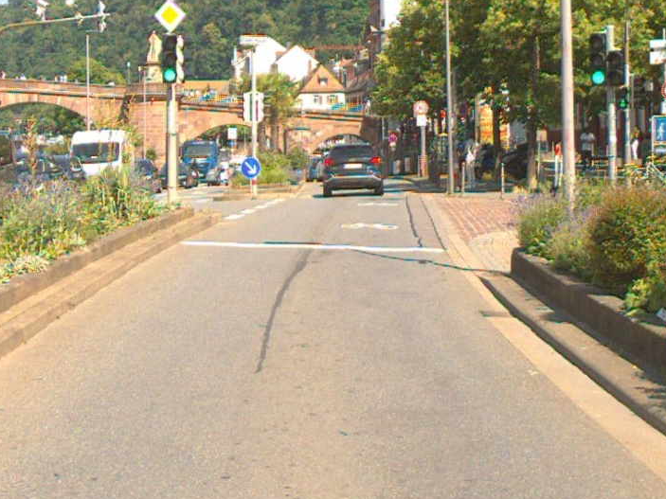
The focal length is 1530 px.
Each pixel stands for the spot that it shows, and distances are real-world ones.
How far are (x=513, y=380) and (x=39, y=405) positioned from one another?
3148 mm

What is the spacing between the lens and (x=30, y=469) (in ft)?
23.2

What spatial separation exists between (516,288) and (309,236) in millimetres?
8192

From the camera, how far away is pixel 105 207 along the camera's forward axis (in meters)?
20.4

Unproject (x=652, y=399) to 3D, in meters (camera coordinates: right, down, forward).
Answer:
(1.85, 0.82, 9.10)

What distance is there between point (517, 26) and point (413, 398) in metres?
34.6

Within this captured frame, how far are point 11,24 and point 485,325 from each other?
36.9 meters

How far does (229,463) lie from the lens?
732cm

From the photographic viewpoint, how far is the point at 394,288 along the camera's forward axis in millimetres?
15986

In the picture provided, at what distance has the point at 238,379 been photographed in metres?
9.86

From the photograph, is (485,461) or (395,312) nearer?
(485,461)

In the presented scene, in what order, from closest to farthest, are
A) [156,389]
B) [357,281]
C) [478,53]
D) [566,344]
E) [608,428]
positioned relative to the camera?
[608,428] → [156,389] → [566,344] → [357,281] → [478,53]

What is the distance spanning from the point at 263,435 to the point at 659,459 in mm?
1980

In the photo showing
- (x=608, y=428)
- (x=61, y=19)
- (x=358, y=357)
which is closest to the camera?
(x=608, y=428)

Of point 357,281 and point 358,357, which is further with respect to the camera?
point 357,281

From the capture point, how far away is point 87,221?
17.6 metres

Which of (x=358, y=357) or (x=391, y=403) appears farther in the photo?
(x=358, y=357)

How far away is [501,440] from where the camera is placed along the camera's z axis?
8011 mm

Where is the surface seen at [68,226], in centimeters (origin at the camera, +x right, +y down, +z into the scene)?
(-296, -24, 1702)

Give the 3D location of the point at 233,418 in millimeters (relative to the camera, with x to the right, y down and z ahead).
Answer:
(-551, 887, 8528)

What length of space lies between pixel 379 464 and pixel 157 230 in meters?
14.8

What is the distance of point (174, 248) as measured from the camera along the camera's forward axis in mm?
20561

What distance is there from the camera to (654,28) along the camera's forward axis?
46.3 m
